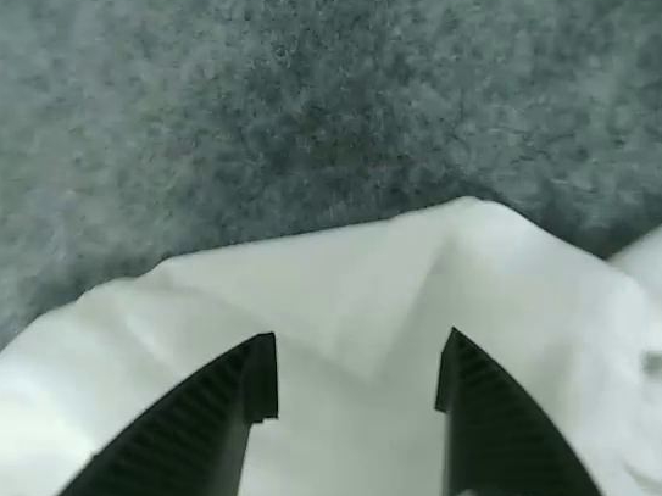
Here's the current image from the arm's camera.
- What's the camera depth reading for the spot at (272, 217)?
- 6.5 in
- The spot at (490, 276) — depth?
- 6.1 in
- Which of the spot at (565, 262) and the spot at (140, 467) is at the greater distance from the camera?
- The spot at (565, 262)
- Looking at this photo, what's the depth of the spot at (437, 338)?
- 6.2 in
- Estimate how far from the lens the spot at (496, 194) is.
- 6.2 in
